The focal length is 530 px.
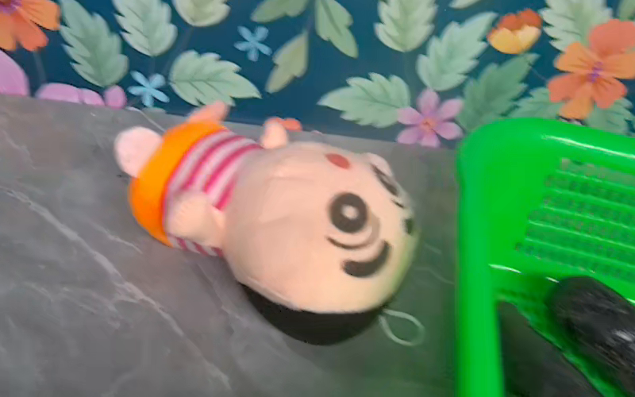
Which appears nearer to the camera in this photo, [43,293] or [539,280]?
[43,293]

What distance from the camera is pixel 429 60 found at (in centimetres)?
46.9

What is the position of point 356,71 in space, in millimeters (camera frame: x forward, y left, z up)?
(473, -31, 103)

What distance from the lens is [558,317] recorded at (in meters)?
0.338

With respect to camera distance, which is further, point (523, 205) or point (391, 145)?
point (391, 145)

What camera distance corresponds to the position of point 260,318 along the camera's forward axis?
0.320 metres

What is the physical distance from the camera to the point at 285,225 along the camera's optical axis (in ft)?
0.886

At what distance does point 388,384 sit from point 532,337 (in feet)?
0.277

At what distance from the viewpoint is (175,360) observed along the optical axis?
0.951ft

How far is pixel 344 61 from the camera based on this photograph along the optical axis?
46.7 cm

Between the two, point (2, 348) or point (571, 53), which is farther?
point (571, 53)

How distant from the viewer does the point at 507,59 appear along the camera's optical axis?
471 millimetres

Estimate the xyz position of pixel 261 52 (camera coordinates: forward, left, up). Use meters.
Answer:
(0.458, 0.051, 0.117)

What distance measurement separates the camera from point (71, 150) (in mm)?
402

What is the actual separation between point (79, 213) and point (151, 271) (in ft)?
0.233

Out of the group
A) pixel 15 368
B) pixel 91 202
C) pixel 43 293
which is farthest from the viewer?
pixel 91 202

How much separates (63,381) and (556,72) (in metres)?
0.439

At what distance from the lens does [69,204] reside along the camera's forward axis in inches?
14.10

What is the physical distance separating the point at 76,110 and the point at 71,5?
8.1cm

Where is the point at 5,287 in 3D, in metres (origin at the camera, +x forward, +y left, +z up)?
(0.301, 0.188, -0.050)

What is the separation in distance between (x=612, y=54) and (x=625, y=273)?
185mm

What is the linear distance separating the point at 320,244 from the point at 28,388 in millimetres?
166

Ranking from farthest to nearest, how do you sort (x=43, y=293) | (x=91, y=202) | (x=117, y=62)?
(x=117, y=62)
(x=91, y=202)
(x=43, y=293)
